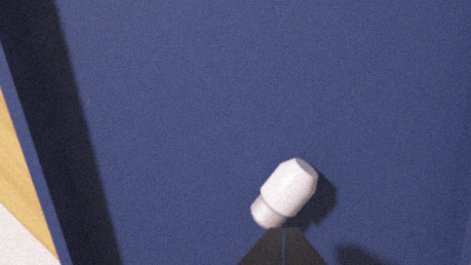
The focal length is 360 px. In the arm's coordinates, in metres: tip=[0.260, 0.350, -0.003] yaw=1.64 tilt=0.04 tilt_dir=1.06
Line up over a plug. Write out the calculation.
Plug: at (284, 193)
Spot straight below the gripper: (282, 213)
Gap right in the image ≈ 0.001 m
Gap up in the image ≈ 0.011 m
Image right, in the arm's axes = (cos(yaw), sin(yaw)) = (cos(1.64), sin(1.64)) = (-0.069, 0.998)
Image up, in the arm's axes = (-sin(yaw), cos(yaw)) = (-0.998, -0.069)
Move = gap right × image right + gap up × image up = 0.001 × (-0.069, 0.998) + 0.011 × (-0.998, -0.069) = (-0.011, 0.000) m
Target = tip + move = (0.260, 0.350) + (-0.011, 0.000) = (0.249, 0.350) m
Distance to move = √((-0.011)² + 0.000²) = 0.011 m
Lined up before the move (within 0.02 m)? 0.011 < 0.02, so yes
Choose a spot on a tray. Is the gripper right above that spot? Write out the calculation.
Tray: at (245, 83)
Spot straight below the gripper: (282, 213)
Gap right in the image ≈ -0.018 m
Gap up in the image ≈ 0.058 m
Image right, in the arm's axes = (cos(yaw), sin(yaw)) = (cos(1.64), sin(1.64)) = (-0.069, 0.998)
Image up, in the arm's axes = (-sin(yaw), cos(yaw)) = (-0.998, -0.069)
Move = gap right × image right + gap up × image up = -0.018 × (-0.069, 0.998) + 0.058 × (-0.998, -0.069) = (-0.057, -0.022) m
Target = tip + move = (0.260, 0.350) + (-0.057, -0.022) = (0.203, 0.328) m
Distance to move = √((-0.057)² + (-0.022)²) = 0.061 m
Lined up (within 0.02 m)? 0.061 ≥ 0.02, so no
